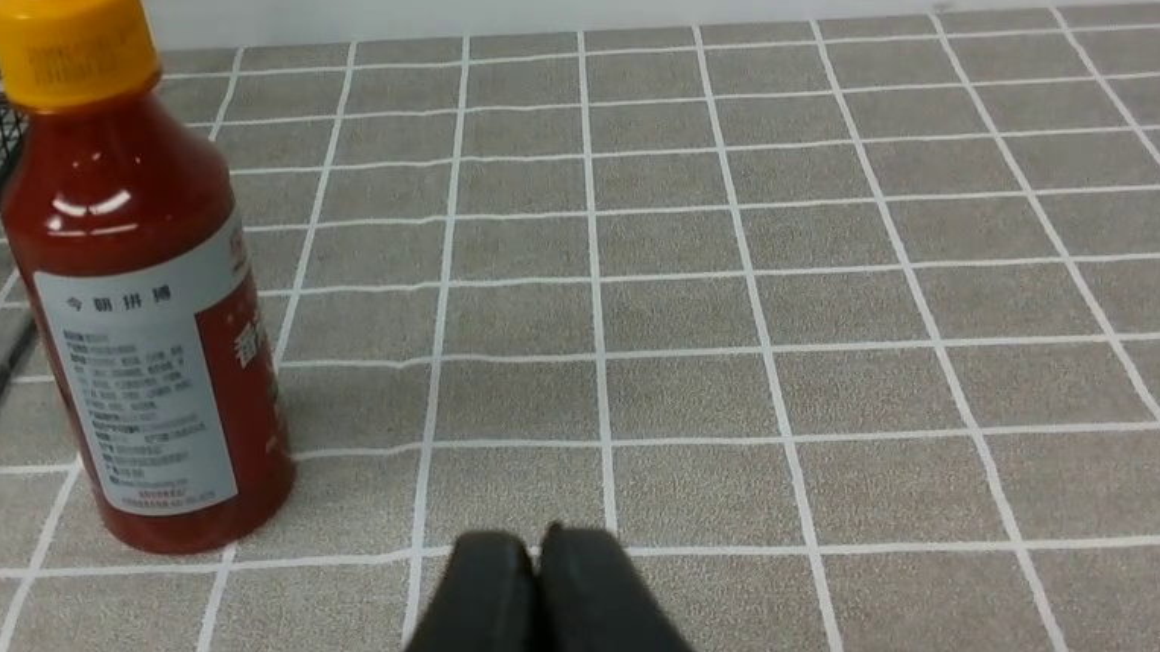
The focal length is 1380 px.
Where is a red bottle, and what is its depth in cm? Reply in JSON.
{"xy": [119, 207], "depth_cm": 30.5}
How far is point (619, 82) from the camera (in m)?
0.55
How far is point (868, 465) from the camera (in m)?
0.36
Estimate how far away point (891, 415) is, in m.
0.38
